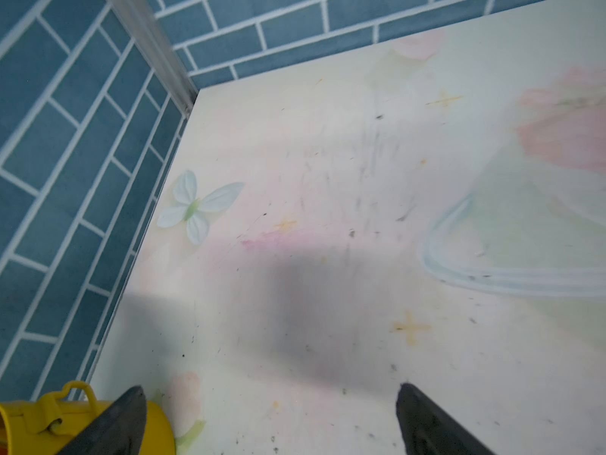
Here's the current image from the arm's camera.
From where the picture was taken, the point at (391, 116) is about 29 cm away.
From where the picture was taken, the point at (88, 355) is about 28 cm away.
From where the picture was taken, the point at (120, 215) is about 34 cm away.
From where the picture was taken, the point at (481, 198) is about 23 cm away.
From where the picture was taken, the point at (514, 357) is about 17 cm away.
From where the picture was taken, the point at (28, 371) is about 22 cm away.
